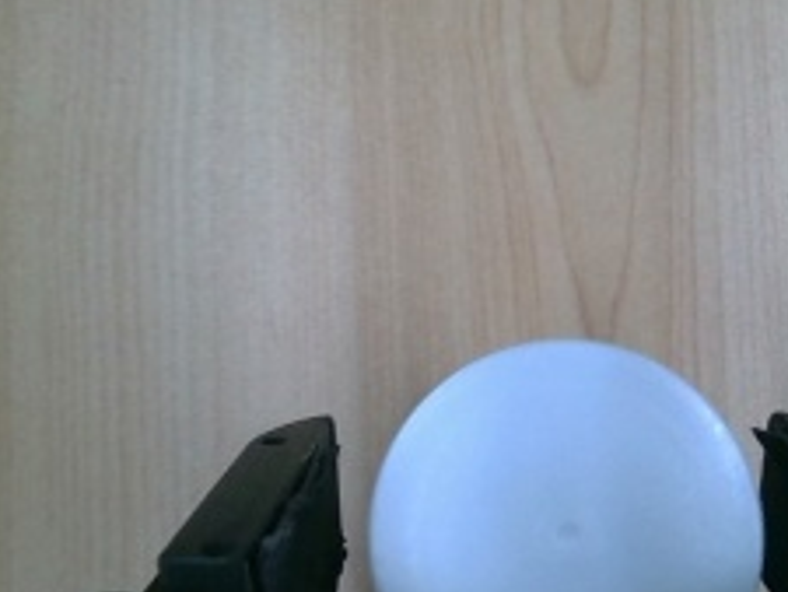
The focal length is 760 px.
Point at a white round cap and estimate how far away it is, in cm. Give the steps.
Location: (565, 509)
Edge pixels: (372, 537), (761, 537)
Apparent size = 761 - 372 = 389 px
Actual size ≈ 3.9 cm
Depth = focal length * actual size / apparent size = 760 * 3.9 / 389 = 7.6 cm
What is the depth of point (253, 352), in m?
0.134
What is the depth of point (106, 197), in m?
0.137
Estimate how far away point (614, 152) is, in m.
0.137
